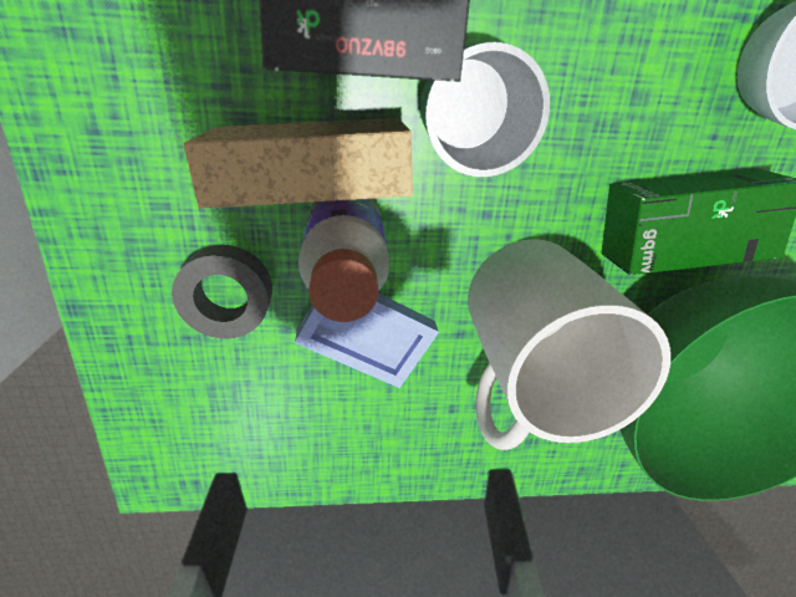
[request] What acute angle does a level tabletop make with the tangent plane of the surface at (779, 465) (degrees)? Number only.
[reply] 87
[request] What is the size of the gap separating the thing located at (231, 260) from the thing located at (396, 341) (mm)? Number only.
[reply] 25
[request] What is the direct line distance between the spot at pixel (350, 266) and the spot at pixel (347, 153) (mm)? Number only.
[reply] 55
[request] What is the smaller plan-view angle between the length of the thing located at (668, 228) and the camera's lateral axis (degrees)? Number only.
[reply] 5
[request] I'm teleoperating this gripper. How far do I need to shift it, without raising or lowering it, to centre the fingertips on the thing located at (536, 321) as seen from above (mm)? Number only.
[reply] 120
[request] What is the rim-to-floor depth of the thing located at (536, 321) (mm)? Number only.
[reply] 92
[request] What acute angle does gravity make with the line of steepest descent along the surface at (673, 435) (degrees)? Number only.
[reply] 34
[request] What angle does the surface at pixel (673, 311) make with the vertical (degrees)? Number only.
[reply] 17
